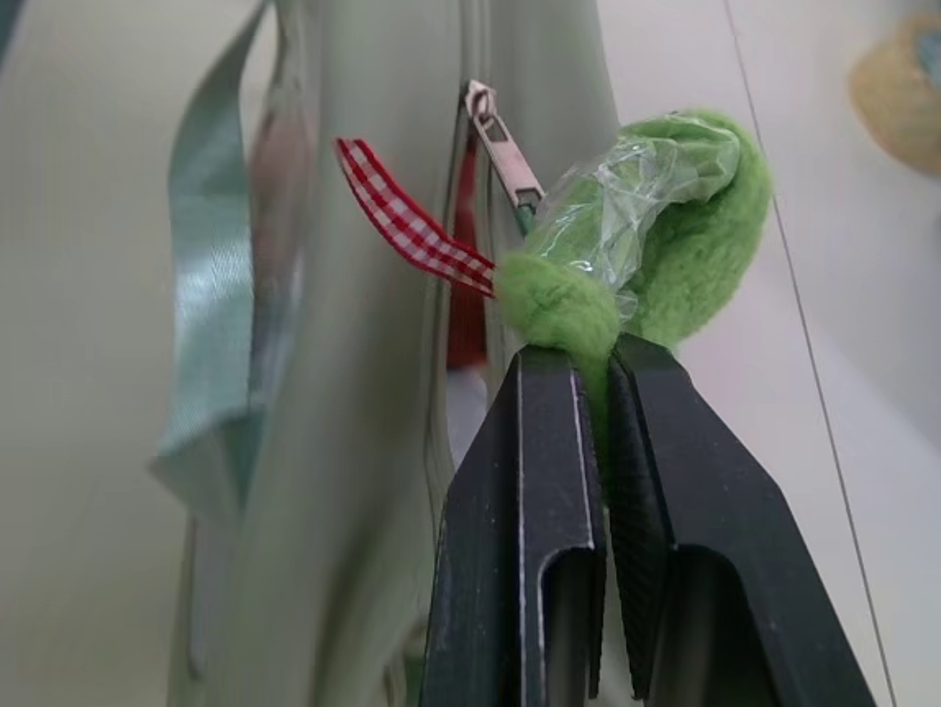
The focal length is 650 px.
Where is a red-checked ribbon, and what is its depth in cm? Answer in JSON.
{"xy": [402, 222], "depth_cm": 11.0}
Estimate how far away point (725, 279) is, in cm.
11.2
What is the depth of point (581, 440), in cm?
6.8
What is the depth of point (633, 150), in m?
0.101
